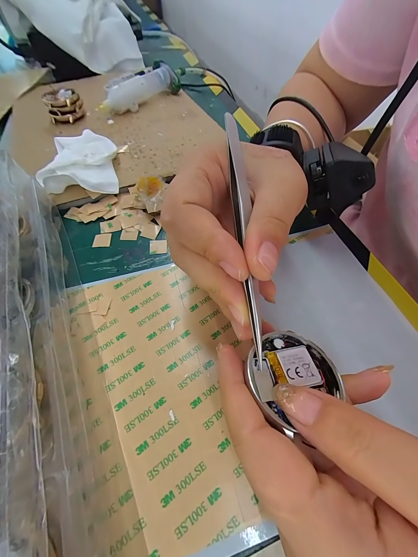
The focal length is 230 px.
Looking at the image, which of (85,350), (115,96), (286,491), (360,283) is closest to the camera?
(286,491)

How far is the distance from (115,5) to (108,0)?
0.013 m

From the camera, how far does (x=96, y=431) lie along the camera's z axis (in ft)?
0.433

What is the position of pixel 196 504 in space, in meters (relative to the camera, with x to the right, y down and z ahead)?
(-0.006, 0.111, 0.114)

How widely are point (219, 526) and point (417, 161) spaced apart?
0.236 m

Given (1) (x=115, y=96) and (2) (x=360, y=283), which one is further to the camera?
(1) (x=115, y=96)

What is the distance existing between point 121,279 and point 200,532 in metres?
0.158

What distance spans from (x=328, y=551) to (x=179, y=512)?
8.1 cm

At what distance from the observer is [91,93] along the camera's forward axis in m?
0.424

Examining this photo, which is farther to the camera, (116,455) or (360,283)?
(360,283)

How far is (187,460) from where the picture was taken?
12.4cm

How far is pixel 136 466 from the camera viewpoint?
0.403ft

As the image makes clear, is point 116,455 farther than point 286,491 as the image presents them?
Yes

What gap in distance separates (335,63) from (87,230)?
0.277 metres

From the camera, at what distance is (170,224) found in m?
0.103

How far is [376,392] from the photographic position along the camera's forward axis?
10.6cm

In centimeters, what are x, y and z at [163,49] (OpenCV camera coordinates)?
(-11.1, -55.8, 56.5)

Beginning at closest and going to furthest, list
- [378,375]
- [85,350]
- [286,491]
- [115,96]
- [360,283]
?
[286,491] → [378,375] → [85,350] → [360,283] → [115,96]

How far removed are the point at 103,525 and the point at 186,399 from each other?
0.213 ft

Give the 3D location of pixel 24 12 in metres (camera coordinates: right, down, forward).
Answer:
(-0.313, -0.450, 0.392)

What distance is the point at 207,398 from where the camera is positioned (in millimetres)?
140

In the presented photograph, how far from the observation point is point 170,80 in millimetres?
361

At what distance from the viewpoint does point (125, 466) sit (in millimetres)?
123
